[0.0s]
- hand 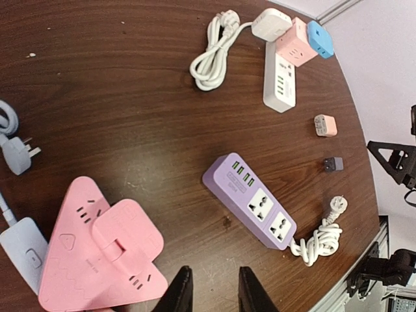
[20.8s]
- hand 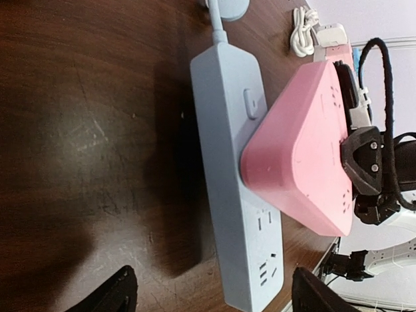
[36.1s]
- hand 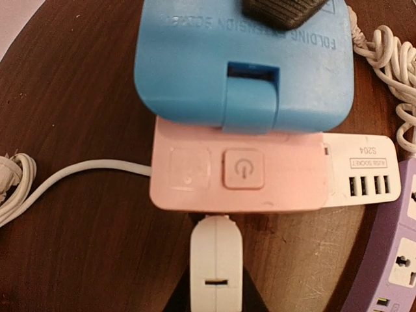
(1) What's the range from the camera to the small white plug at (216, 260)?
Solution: approximately 64 millimetres
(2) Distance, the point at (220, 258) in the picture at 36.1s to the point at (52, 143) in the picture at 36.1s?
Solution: approximately 201 millimetres
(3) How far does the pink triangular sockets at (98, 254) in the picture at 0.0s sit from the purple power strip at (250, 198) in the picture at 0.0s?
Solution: approximately 190 millimetres
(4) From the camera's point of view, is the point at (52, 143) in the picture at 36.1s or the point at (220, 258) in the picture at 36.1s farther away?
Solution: the point at (52, 143) in the picture at 36.1s
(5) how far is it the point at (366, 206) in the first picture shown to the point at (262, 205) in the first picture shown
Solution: approximately 417 millimetres
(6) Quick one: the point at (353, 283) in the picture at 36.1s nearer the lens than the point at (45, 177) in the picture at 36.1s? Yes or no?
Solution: yes
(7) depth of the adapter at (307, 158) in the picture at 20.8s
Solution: approximately 101 millimetres
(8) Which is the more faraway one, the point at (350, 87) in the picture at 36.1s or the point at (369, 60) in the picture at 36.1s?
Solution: the point at (369, 60) in the picture at 36.1s
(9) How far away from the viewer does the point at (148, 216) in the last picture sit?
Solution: approximately 154 millimetres
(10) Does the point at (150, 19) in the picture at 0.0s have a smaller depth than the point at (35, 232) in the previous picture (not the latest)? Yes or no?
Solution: no
